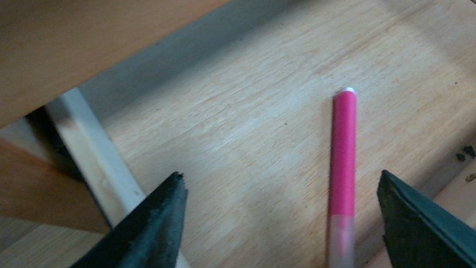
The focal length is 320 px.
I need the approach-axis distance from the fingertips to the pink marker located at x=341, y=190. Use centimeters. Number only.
9.1

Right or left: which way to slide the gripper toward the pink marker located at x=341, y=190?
right

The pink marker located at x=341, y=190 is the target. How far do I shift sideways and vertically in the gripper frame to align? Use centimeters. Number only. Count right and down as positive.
(5.6, 8.5)

